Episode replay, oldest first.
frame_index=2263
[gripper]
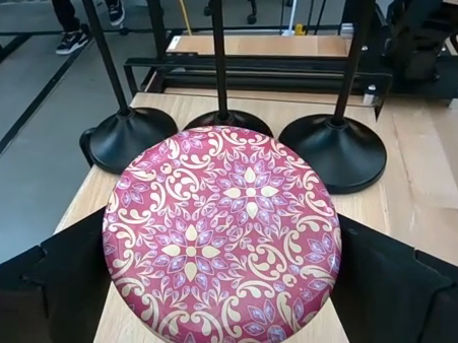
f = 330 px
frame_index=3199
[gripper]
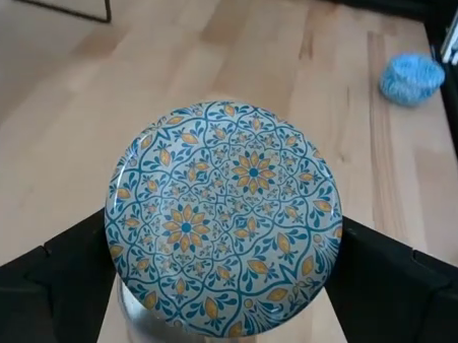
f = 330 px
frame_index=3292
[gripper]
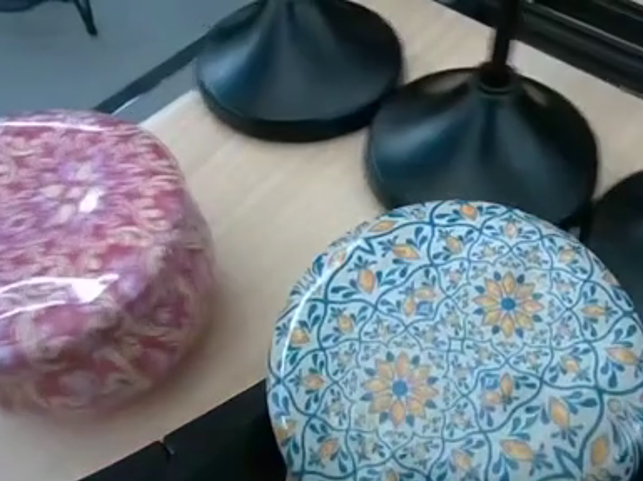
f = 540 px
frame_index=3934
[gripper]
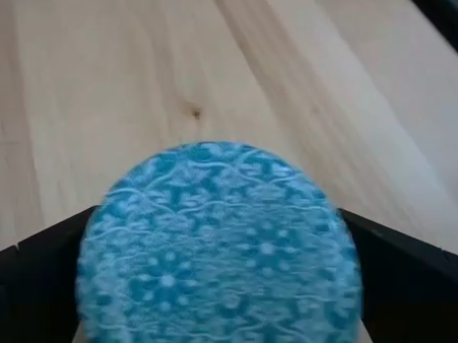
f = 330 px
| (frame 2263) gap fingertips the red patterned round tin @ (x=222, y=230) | 25 millimeters. |
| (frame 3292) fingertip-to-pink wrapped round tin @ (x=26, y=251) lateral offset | Left by 78 millimeters. |
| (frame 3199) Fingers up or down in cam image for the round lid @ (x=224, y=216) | Up. |
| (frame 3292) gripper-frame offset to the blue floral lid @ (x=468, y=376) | Right by 1 millimeter; up by 16 millimeters; back by 20 millimeters. |
